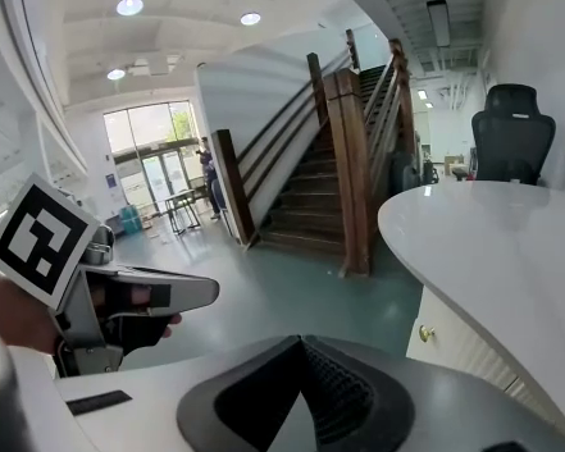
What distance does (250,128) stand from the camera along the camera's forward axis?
220.2cm

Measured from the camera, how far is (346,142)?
1027mm

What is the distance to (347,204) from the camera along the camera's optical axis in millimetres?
1158

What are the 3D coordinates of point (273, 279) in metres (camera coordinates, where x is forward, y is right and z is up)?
(1.494, -0.075, -0.423)

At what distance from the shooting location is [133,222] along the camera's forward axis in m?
4.96

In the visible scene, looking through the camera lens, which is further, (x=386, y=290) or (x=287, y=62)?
(x=287, y=62)

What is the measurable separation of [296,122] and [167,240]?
297.5 centimetres

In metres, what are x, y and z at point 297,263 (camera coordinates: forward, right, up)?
(1.638, 0.129, -0.320)

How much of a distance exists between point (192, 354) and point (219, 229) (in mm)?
2273

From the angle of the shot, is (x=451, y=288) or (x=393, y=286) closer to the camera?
(x=451, y=288)

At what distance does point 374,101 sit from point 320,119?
6.425 feet

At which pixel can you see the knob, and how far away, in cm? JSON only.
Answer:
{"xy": [424, 332], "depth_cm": 21.8}

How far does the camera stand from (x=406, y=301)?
36.79 inches

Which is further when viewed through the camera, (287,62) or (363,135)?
(287,62)

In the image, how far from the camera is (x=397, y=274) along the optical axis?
1.17 metres

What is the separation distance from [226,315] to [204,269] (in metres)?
0.85

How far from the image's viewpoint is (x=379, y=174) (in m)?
1.68

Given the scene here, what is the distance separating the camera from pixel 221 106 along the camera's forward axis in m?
1.92
